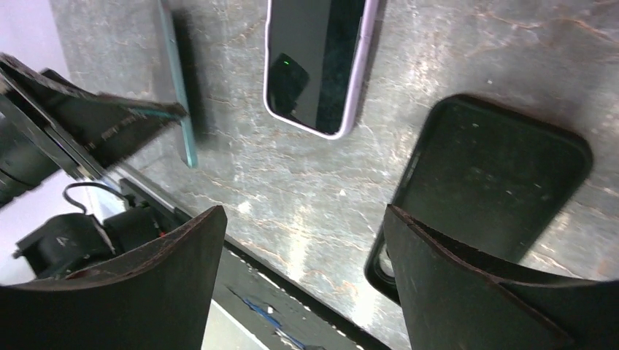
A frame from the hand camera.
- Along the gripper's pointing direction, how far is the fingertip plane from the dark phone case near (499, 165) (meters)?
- 0.026 meters.
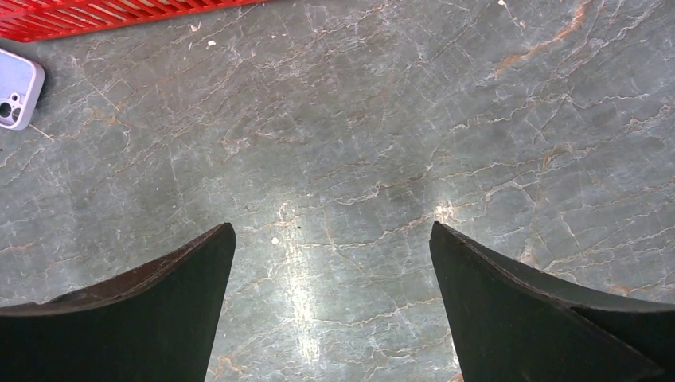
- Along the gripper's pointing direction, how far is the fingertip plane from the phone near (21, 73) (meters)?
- 0.249 meters.
